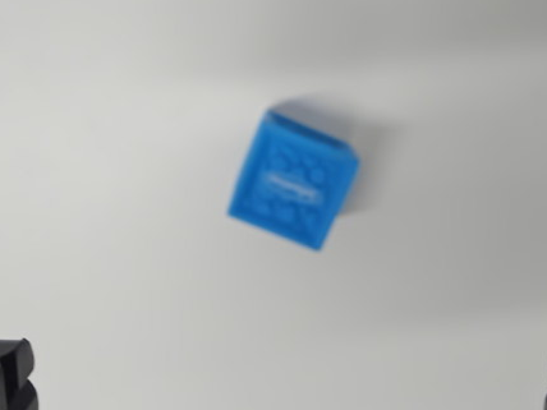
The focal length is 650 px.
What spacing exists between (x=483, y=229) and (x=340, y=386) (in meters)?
0.13

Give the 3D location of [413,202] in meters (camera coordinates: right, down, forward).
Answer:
(0.083, -0.002, 0.381)

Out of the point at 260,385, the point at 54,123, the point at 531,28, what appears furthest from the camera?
the point at 260,385

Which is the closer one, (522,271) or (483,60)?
(483,60)

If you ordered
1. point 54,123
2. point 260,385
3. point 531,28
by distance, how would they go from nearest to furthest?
1. point 531,28
2. point 54,123
3. point 260,385

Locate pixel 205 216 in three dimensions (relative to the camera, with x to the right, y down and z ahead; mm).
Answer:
(-41, 7, 388)

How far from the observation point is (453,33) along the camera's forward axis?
356mm

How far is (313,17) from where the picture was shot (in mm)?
357

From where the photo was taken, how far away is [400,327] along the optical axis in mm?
401

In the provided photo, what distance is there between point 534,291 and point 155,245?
0.763ft

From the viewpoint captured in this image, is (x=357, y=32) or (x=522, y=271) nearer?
(x=357, y=32)

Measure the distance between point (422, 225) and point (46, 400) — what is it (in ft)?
0.85

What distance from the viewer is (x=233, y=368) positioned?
41.2 cm

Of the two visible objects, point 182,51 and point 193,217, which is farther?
point 193,217

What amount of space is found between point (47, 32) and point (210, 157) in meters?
0.11

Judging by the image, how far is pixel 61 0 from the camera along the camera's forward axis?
1.182ft

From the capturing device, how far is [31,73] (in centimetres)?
37.1

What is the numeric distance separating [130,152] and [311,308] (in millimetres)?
143

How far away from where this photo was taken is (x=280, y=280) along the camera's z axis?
1.300ft

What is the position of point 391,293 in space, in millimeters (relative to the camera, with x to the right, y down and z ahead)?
(73, 54, 395)

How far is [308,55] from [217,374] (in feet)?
0.67

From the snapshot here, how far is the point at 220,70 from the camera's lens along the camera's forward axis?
0.37 m

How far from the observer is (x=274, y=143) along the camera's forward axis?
0.33 m
